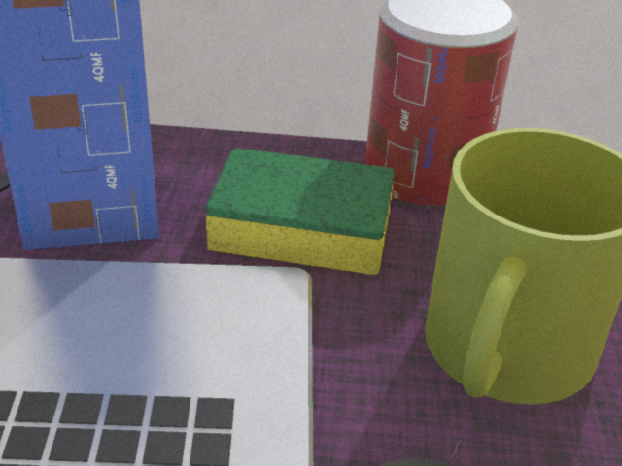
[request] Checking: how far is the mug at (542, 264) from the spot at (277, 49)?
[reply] About 595 mm
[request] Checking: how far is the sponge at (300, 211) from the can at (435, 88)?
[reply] About 96 mm
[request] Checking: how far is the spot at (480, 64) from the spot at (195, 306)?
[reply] About 192 mm
